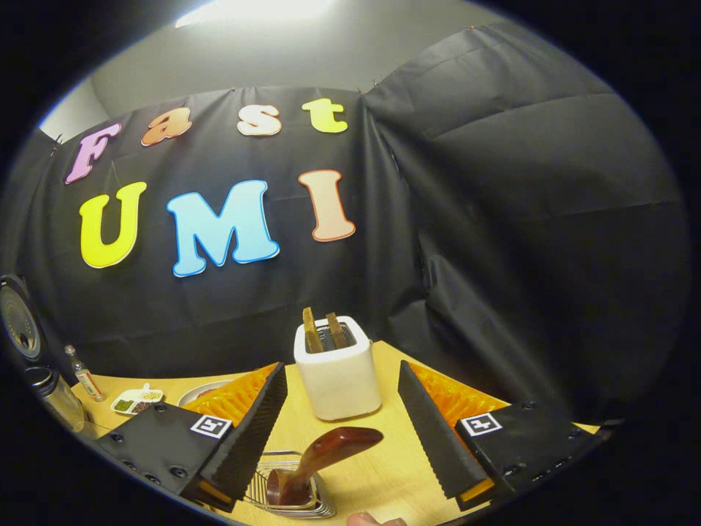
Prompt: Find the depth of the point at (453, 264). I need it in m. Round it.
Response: 0.76m

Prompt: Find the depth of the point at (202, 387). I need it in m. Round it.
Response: 0.40m

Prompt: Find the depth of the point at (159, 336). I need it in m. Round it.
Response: 0.50m

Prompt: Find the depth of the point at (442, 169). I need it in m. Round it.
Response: 0.73m

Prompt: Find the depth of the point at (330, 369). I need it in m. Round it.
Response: 0.30m

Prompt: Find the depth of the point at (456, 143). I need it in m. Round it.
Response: 0.63m

